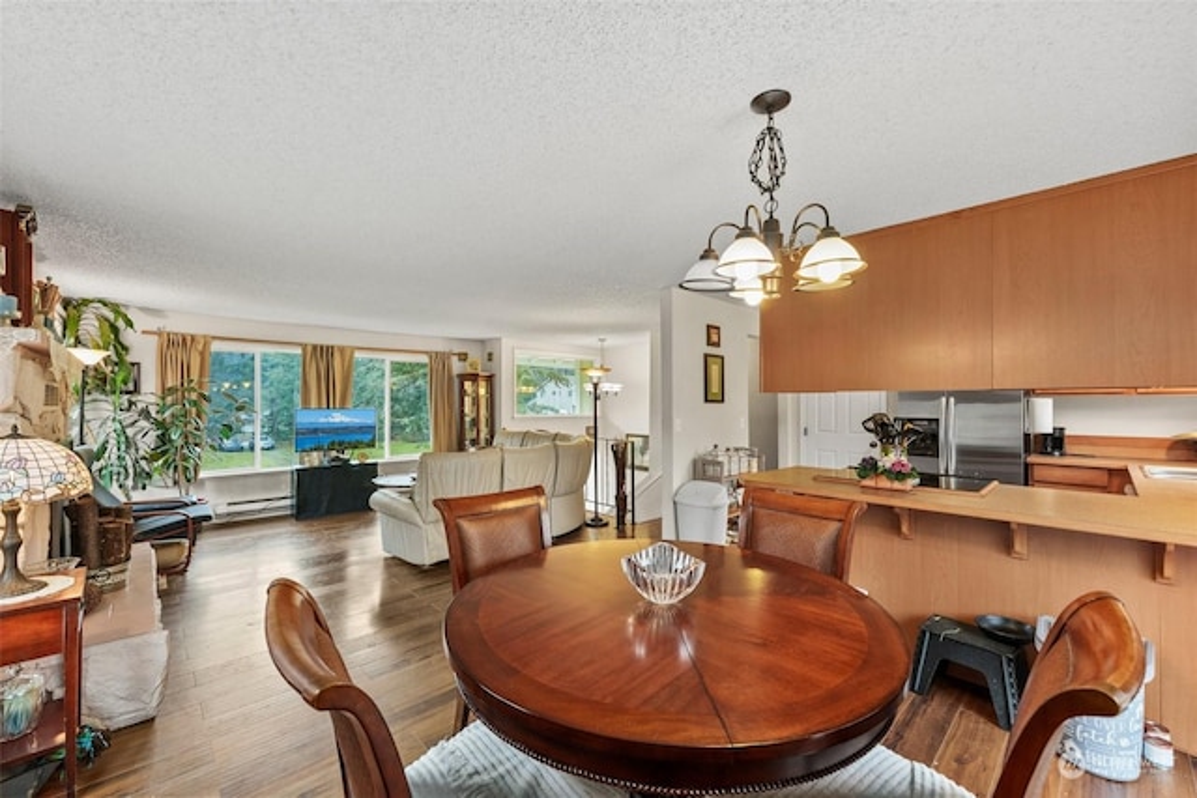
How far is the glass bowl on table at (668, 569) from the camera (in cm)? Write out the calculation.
Endpoints: (621, 565), (706, 565)
True span ≈ 22.7 cm
Span in the image = 706 - 621 = 85 px
Focal length ≈ 510 px
Distance = focal length * true span / span in the image = 510 * 22.7 / 85 = 136.2 cm
